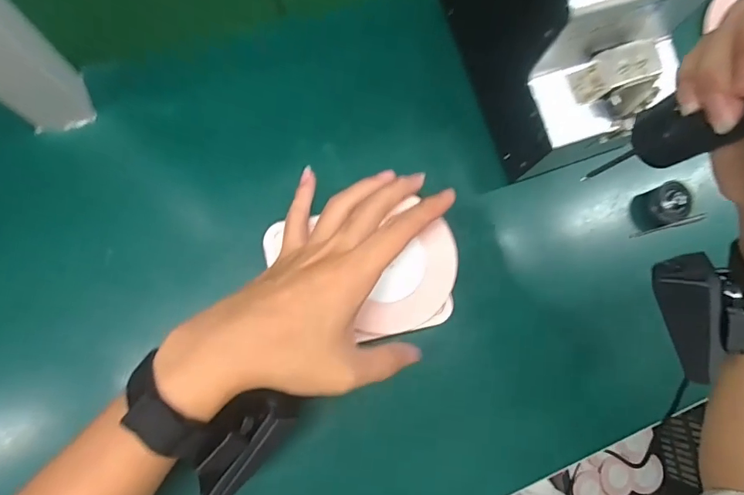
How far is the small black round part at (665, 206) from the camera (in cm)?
41.8
